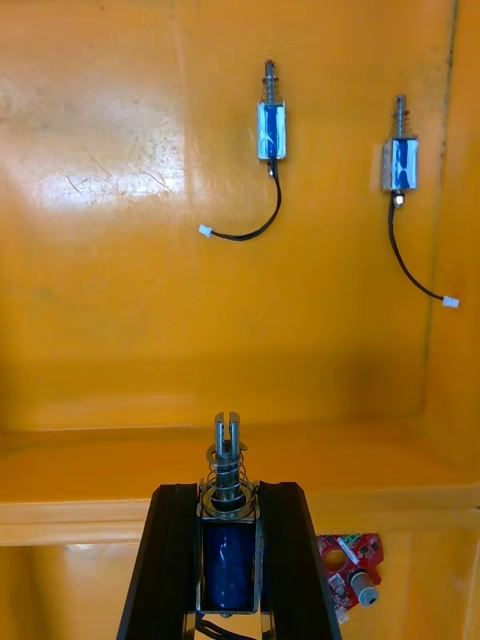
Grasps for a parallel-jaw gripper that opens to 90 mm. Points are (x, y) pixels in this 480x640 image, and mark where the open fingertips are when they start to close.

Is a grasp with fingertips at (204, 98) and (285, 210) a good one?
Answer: No

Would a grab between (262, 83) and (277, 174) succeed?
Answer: No

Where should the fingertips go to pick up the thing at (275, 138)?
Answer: [[236, 128], [301, 127]]

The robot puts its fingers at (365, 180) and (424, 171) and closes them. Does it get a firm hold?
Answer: Yes

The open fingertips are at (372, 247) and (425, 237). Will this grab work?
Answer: No

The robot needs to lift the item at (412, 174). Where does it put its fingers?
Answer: [[364, 153], [429, 152]]

